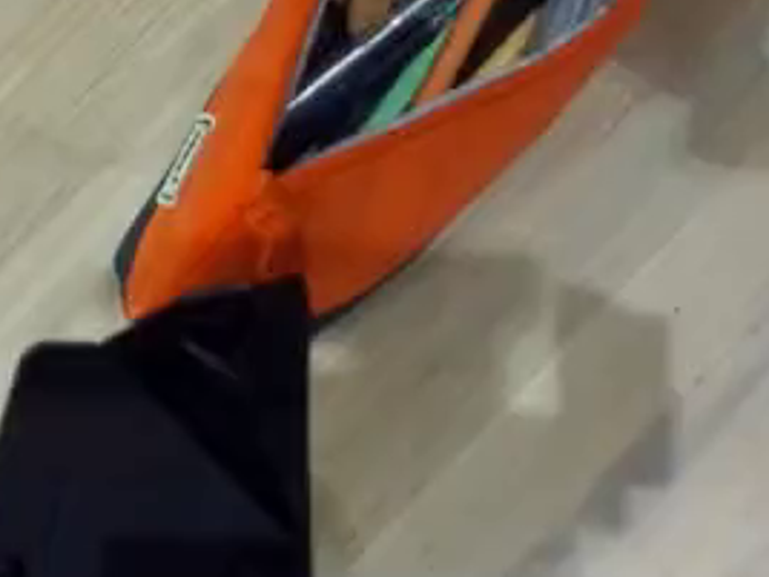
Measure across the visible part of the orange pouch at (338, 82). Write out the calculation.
Actual span ~ 9.6 cm
Edges: (268, 12), (463, 206)
Span in the image = sqrt((463 - 268)**2 + (206 - 12)**2) = 275 px
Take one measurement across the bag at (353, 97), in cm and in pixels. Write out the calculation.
Actual span ~ 9.6 cm
Edges: (268, 12), (463, 206)
Span in the image = sqrt((463 - 268)**2 + (206 - 12)**2) = 275 px
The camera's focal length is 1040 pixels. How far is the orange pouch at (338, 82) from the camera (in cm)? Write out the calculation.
Depth = focal length * actual span / span in the image = 1040 * 9.6 / 275 = 36.3 cm
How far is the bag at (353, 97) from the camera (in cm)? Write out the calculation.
Depth = focal length * actual span / span in the image = 1040 * 9.6 / 275 = 36.3 cm
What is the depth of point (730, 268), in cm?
42.1
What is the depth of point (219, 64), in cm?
43.1
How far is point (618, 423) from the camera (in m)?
0.414
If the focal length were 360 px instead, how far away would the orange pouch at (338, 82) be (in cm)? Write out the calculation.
Depth = focal length * actual span / span in the image = 360 * 9.6 / 275 = 12.6 cm
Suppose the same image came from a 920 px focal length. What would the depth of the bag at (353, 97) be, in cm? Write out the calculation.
Depth = focal length * actual span / span in the image = 920 * 9.6 / 275 = 32.1 cm
